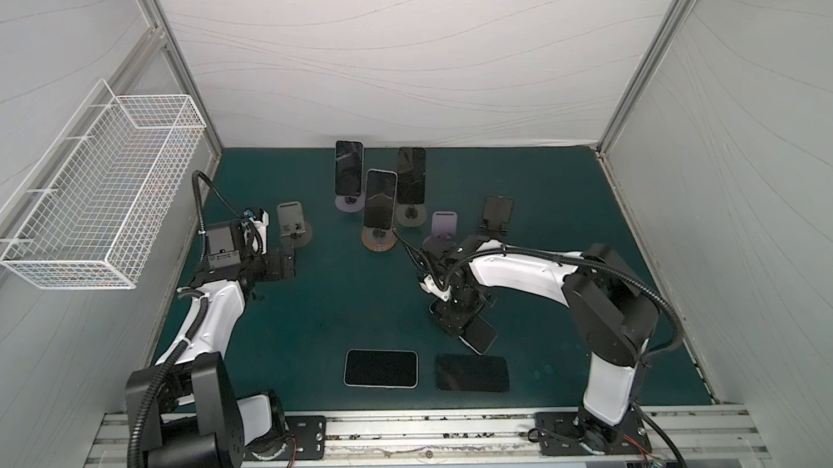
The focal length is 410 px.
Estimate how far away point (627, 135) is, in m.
1.191
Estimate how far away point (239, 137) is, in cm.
122.3
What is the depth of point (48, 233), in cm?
62.2
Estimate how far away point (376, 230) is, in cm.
103.9
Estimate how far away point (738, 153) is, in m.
0.800
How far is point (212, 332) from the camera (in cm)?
49.4
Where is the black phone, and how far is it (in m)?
(455, 371), 0.823 m
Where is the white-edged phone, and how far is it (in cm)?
(371, 368), 82.5 cm
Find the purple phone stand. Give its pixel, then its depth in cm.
(443, 222), 95.6 cm
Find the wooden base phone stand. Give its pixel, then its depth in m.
(378, 240), 1.037 m
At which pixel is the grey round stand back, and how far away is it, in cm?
(408, 215), 109.6 cm
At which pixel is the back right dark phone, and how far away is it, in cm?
(411, 165), 100.8 cm
